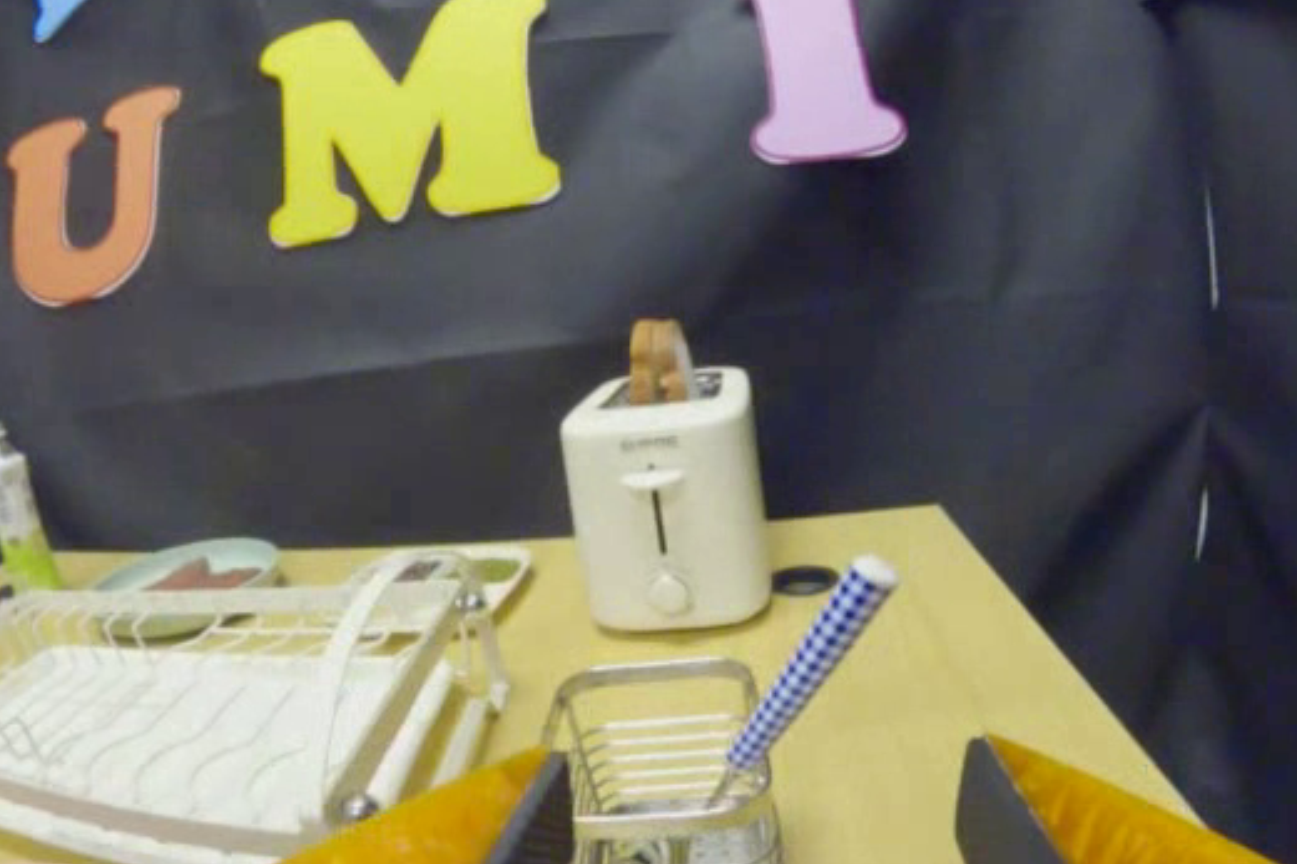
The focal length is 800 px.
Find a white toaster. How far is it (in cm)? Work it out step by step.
Pixel: (665, 496)
Opposite edges: (570, 505), (760, 478)
Size in the image = sqrt((760 - 570)^2 + (505 - 478)^2) = 192 px
Physical size: about 12.3 cm
Distance = focal length * physical size / size in the image = 800 * 12.3 / 192 = 51.2 cm
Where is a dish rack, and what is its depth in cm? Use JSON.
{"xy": [177, 725], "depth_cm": 35.7}
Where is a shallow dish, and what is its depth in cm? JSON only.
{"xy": [190, 568], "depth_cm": 65.0}
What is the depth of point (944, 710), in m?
0.389
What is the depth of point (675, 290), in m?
0.819
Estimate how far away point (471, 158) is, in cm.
77.2
